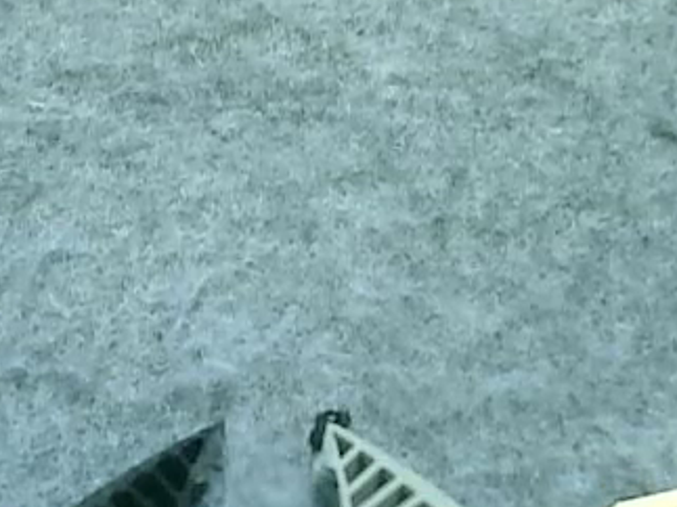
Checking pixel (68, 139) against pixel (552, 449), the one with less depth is pixel (552, 449).
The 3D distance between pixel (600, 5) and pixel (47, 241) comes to 12.1 centimeters.
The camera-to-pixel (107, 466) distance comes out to 16.5 centimeters.
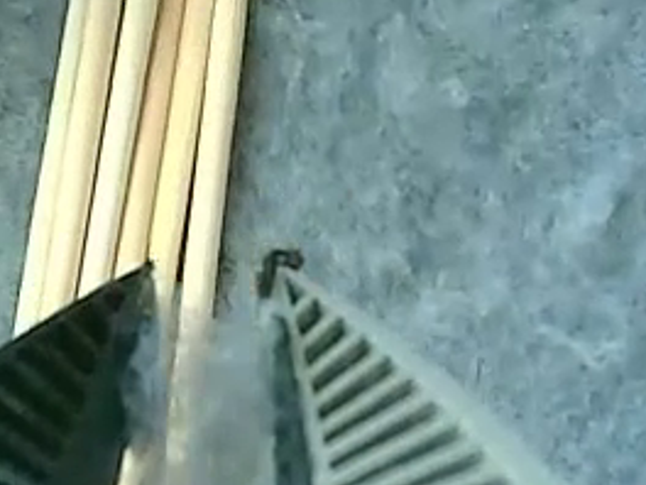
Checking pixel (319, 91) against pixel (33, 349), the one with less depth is pixel (33, 349).
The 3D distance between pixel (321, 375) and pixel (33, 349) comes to 3.0 centimeters.
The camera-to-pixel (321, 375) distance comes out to 11.4 centimeters.
